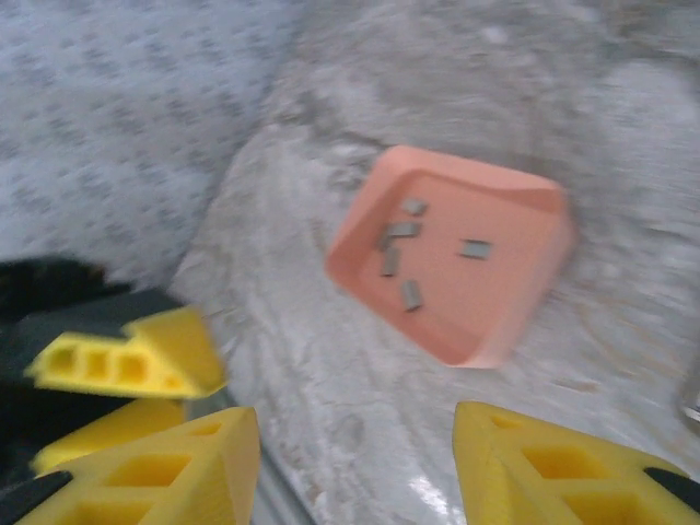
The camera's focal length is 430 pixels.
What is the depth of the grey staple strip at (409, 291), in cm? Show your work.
Real size ≈ 2.6 cm
Opposite edges: (407, 280), (414, 309)
Apparent size = √((414 − 407)² + (309 − 280)²) = 30 px
Distance from the camera = focal length × real size ÷ apparent size = 430 × 2.6 ÷ 30 = 37.3 cm
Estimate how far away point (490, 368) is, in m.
0.288
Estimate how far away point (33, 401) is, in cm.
17.2
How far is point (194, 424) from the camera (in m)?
0.081
